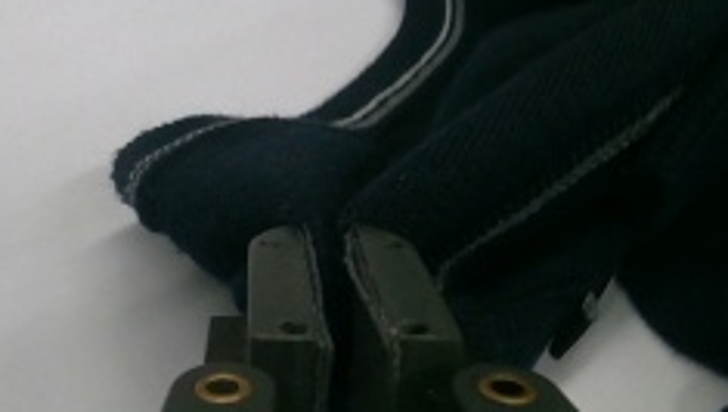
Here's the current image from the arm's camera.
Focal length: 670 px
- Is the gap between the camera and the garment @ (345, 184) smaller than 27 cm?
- Yes.
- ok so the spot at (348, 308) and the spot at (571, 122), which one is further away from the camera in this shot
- The spot at (571, 122).
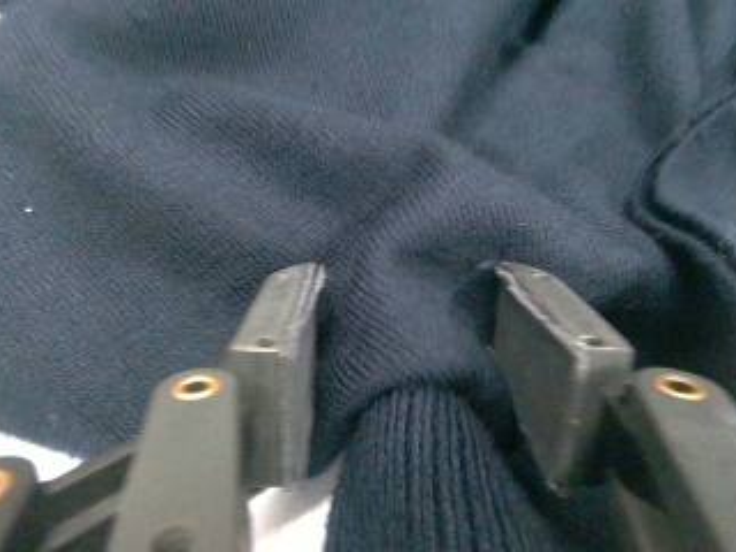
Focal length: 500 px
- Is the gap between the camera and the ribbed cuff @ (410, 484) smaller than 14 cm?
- Yes.
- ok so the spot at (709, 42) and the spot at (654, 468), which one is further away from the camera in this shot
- The spot at (709, 42).
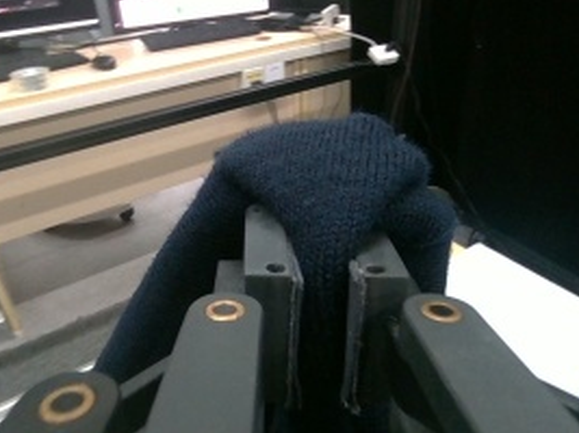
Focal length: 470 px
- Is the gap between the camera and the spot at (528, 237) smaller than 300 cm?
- Yes.
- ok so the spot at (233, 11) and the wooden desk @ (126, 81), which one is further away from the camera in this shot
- The spot at (233, 11).
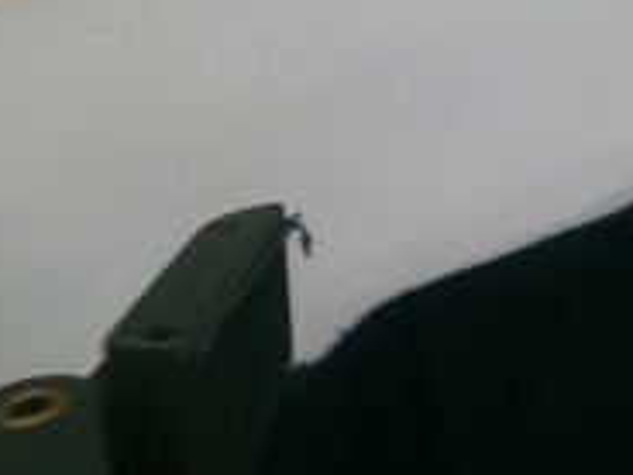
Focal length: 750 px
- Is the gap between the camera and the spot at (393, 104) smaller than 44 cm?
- Yes.
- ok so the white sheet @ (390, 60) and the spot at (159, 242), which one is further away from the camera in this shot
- The white sheet @ (390, 60).
